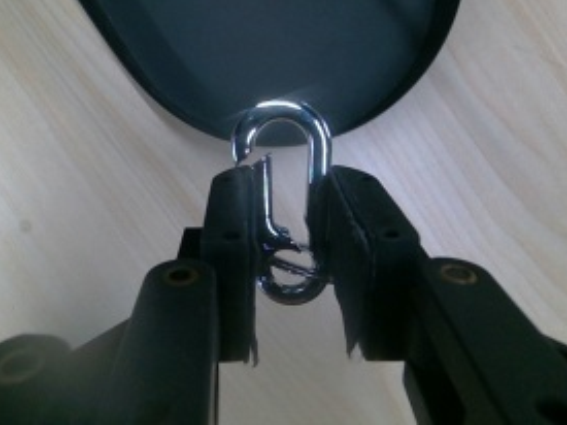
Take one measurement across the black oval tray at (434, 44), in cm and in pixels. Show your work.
Physical span ≈ 15.5 cm
Edge pixels: (102, 35), (448, 35)
Apparent span = 448 − 102 = 346 px
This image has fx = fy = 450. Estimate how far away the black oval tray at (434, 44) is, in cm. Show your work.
Distance = focal length × physical span ÷ apparent span = 450 × 15.5 ÷ 346 = 20.2 cm
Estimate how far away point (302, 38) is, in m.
0.21
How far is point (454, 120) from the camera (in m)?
0.21
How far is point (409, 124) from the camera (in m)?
0.21
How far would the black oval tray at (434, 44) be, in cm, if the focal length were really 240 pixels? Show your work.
Distance = focal length × physical span ÷ apparent span = 240 × 15.5 ÷ 346 = 10.8 cm
